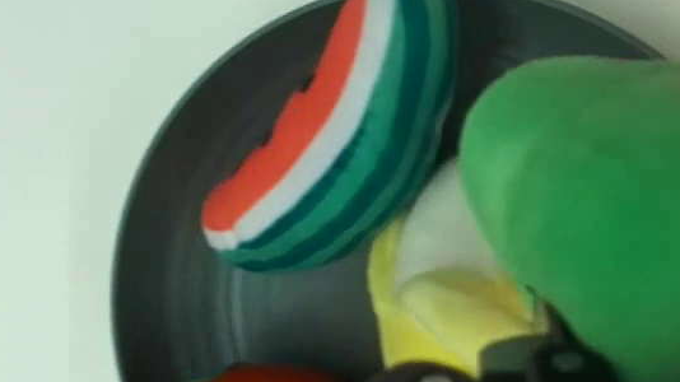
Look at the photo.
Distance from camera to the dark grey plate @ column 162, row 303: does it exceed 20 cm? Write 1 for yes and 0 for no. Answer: 1
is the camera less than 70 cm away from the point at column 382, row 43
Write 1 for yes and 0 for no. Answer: 1
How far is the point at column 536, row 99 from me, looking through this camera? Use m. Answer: 0.15 m
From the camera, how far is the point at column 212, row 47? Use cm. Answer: 38 cm
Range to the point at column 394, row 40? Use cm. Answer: 28 cm
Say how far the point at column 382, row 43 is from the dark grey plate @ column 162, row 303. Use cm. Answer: 16 cm
